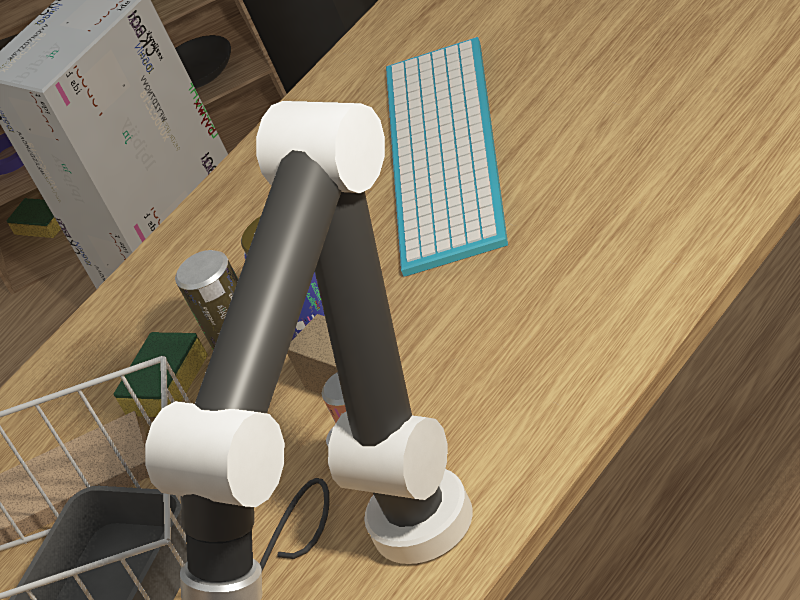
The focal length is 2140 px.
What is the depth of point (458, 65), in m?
2.798
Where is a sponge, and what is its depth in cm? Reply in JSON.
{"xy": [147, 380], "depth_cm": 249.9}
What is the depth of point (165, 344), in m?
2.538
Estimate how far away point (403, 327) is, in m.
2.472
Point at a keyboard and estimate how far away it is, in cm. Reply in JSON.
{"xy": [444, 158], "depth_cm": 265.8}
